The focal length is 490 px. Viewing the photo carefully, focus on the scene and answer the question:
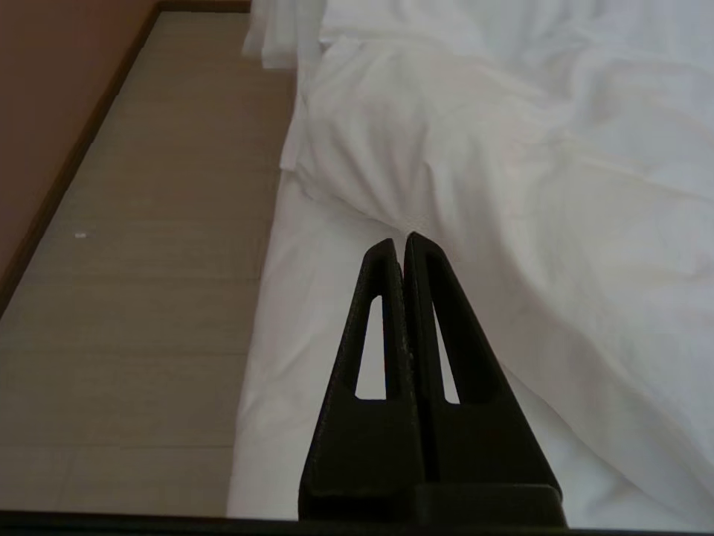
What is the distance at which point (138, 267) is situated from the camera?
1.147 metres

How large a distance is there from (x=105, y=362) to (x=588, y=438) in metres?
0.961

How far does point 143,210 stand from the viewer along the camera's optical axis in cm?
125.0

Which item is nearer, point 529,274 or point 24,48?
point 529,274

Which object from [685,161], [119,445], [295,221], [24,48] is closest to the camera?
[685,161]

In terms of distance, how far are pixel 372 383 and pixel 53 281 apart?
104.2 cm

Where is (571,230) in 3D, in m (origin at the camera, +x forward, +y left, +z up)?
(0.326, -0.145, 0.025)

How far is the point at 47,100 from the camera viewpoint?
1239mm

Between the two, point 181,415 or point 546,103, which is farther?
point 181,415

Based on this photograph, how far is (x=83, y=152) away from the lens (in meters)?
1.391

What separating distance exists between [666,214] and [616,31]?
9.70 inches

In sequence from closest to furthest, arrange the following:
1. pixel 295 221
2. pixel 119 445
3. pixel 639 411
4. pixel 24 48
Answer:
1. pixel 639 411
2. pixel 295 221
3. pixel 119 445
4. pixel 24 48

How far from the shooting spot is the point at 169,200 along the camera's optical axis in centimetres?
127.2

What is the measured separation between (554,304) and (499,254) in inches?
1.94

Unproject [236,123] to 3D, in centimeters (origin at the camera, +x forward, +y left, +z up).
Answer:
(145.6, 36.3, 43.4)

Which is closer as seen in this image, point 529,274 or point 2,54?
point 529,274

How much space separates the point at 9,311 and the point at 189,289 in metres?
0.391

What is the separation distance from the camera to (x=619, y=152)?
1.258 ft

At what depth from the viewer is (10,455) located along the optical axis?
878 millimetres

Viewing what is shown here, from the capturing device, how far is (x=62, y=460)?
87.6cm

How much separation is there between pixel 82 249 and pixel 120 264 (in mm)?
115

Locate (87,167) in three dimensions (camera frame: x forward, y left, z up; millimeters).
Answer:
(1336, 745, 276)

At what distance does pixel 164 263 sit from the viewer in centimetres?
115.5
